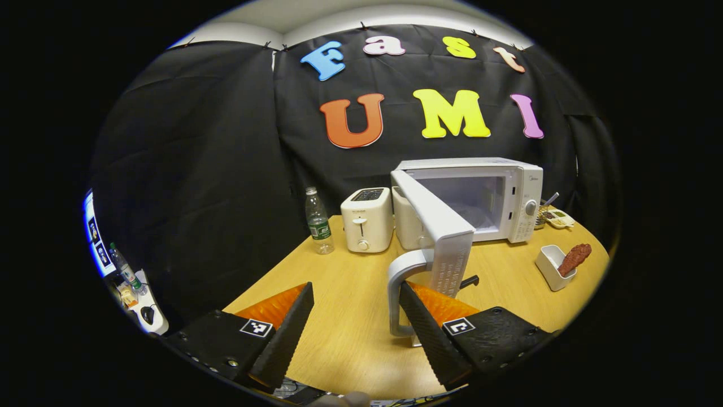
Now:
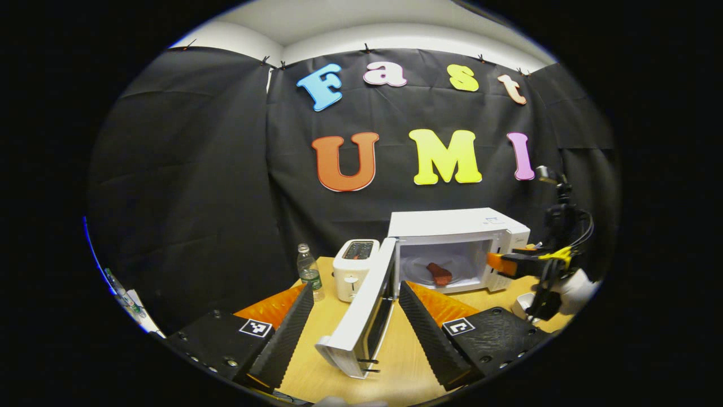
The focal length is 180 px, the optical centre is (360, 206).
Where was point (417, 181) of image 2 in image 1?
[425, 134]
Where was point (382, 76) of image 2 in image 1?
[381, 47]
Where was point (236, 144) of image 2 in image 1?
[246, 115]
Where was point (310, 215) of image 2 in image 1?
[322, 175]
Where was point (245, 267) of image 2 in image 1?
[258, 231]
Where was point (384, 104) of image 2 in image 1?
[386, 70]
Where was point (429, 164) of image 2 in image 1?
[436, 119]
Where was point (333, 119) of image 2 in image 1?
[338, 86]
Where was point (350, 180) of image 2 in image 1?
[359, 137]
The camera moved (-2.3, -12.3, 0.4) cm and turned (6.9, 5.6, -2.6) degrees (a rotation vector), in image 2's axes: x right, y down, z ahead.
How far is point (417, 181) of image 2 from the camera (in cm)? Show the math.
In image 1: (425, 134)
Lens distortion: too large to triangulate
Depth: about 76.8 cm
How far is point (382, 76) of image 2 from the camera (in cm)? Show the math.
In image 1: (381, 47)
Lens distortion: too large to triangulate
Depth: about 70.6 cm
